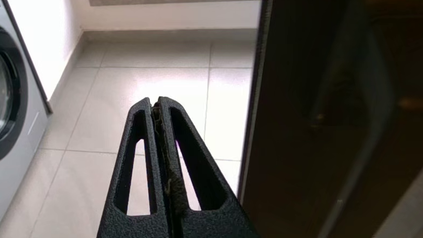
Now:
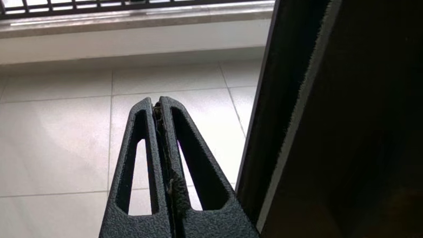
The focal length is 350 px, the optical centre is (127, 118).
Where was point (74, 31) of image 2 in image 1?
[178, 1]
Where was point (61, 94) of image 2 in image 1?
[159, 63]
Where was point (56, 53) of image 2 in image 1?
[157, 22]
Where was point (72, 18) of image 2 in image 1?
out of view
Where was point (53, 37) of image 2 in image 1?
[157, 6]
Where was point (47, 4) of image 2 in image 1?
out of view
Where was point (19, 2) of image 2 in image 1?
out of view
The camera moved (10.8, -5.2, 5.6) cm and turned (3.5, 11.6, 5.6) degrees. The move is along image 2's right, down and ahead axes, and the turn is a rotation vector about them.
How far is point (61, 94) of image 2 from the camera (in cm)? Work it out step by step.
In image 1: (159, 63)
Lens distortion: small
With the camera's turn undone = (159, 63) rotated by (-3.5, -11.6, -5.6) degrees = (84, 85)
Disparity in x = 84 - 61 = 23 px
Pixels from centre = 84 - 127 = -43 px
Depth = (focal length * move right - pixels from centre * move ahead) / disparity = (350 * 10.8 - (-43) * 5.6) / 23 = (3780 - (-240.8)) / 23 = 4020.8 / 23 = 174.8 cm
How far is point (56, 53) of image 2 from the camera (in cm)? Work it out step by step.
In image 1: (157, 22)
Lens distortion: small
With the camera's turn undone = (157, 22) rotated by (-3.5, -11.6, -5.6) degrees = (78, 45)
Disparity in x = 78 - 56 = 22 px
Pixels from centre = 78 - 127 = -49 px
Depth = (focal length * move right - pixels from centre * move ahead) / disparity = (350 * 10.8 - (-49) * 5.6) / 22 = (3780 - (-274.4)) / 22 = 4054.4 / 22 = 184.3 cm
